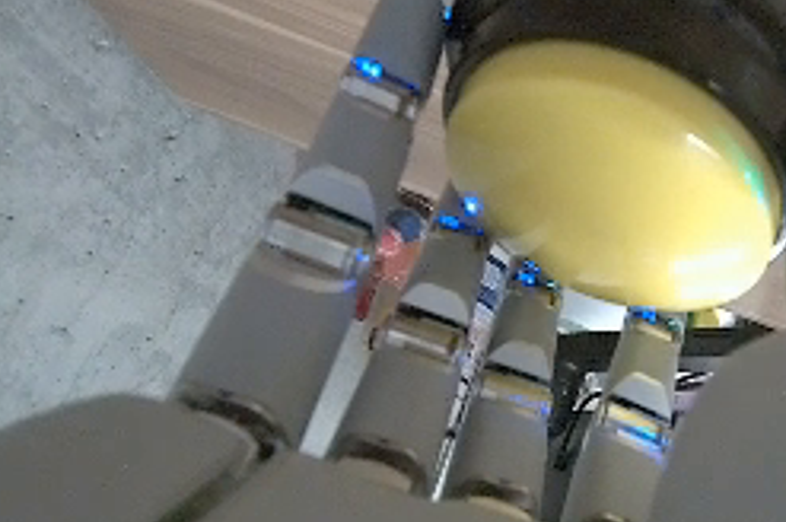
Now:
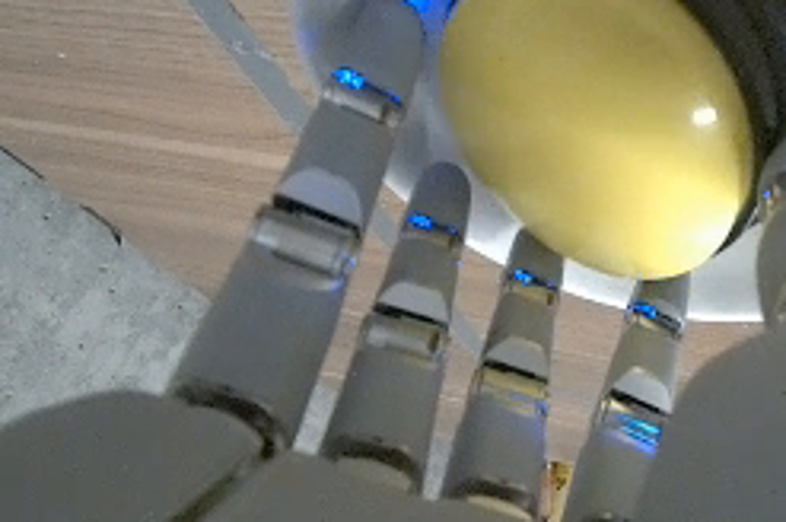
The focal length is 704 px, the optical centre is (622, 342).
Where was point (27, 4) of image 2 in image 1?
out of view
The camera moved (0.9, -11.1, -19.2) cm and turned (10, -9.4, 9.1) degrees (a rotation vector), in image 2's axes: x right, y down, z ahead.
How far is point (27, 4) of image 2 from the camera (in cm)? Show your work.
Same point in image 1: out of view, so can't triangulate
Estimated depth: about 26.2 cm
